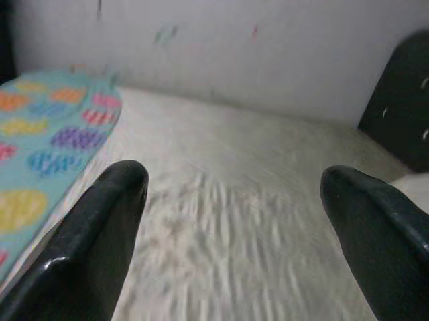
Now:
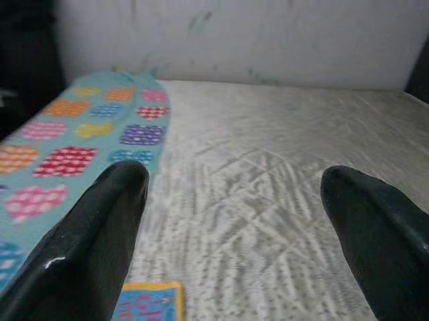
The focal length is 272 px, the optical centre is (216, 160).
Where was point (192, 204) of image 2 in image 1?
hidden
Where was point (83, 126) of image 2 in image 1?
[13, 121]
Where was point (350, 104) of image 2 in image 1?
[304, 134]
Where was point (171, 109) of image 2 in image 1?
[120, 116]
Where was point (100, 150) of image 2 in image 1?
[22, 148]
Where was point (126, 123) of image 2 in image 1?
[63, 124]
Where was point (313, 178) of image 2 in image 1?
[245, 202]
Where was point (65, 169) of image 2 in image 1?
out of view
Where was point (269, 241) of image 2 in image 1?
[177, 264]
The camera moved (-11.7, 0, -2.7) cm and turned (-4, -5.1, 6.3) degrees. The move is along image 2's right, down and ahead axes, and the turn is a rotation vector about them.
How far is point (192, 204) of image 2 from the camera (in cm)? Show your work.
In image 1: hidden, so can't triangulate
Depth ~ 63.6 cm
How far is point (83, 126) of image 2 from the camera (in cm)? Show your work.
In image 1: (13, 121)
Lens distortion: small
With the camera's turn undone = (13, 121) rotated by (4, 5.1, -6.3) degrees = (43, 125)
Shift in x = 43 - 83 = -40 px
Pixels from centre = 43 - 216 = -173 px
Depth = (focal length * move right - pixels from centre * move ahead) / shift = (272 * (-11.7) - (-173) * (-2.7)) / (-40) = (-3182.4 - 467.1) / (-40) = -3649.5 / (-40) = 91.2 cm
